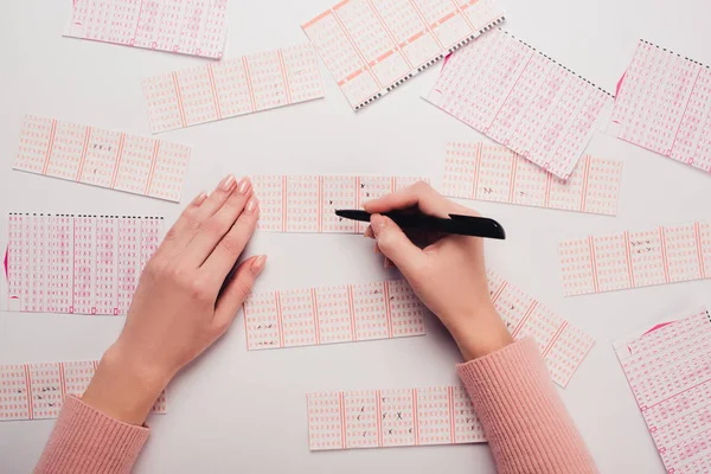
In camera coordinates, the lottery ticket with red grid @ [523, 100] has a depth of 77 cm.
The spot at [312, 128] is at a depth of 77 cm.
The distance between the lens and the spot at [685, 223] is 78 cm.
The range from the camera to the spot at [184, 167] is 77 cm.
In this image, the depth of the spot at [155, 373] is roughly 74 cm.
